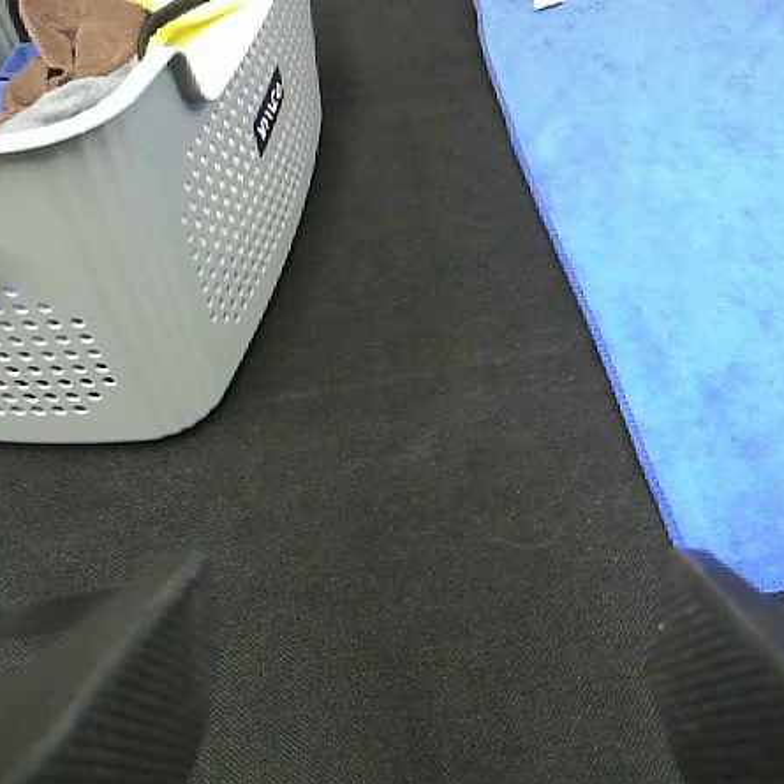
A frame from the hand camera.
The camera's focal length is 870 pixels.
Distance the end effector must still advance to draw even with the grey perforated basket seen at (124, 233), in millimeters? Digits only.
262

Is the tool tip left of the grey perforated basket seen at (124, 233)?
No.

